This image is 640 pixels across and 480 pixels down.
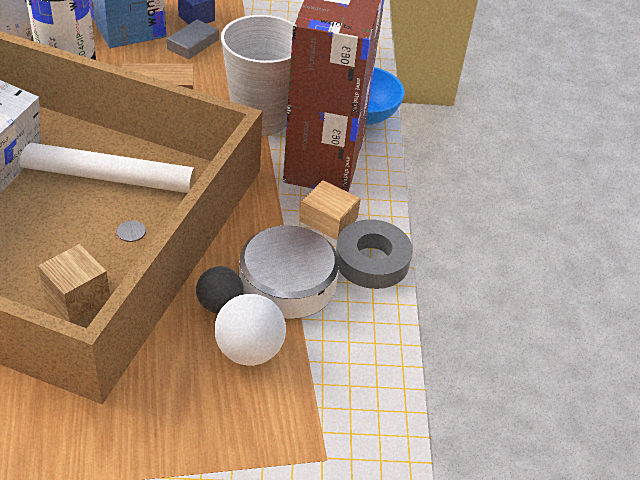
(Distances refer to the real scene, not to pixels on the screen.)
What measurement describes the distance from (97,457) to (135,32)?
53.6cm

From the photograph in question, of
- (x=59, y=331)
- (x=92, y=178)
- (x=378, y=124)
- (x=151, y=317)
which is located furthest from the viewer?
(x=378, y=124)

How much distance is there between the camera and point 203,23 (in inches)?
40.40

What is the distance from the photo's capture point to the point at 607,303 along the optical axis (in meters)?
2.06

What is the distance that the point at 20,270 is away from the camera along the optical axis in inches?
29.97

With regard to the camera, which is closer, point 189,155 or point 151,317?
point 151,317

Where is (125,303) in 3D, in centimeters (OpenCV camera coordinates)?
(-14.5, 4.7, 65.9)

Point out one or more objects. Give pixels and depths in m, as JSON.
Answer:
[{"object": "ball", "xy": [250, 329], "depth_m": 0.676}, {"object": "cup", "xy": [259, 75], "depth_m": 0.851}]

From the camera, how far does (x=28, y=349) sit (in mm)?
663

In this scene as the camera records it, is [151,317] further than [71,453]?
Yes

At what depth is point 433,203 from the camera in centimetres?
225.6

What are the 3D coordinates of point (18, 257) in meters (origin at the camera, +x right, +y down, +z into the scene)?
(-0.263, 0.015, 0.771)

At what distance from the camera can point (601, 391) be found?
188.5cm

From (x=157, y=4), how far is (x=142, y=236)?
328 mm

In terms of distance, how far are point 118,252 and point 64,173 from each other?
0.11 meters

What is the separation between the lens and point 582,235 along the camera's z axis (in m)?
2.22

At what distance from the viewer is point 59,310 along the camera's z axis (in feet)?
2.39

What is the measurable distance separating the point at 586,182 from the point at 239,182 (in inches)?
67.98
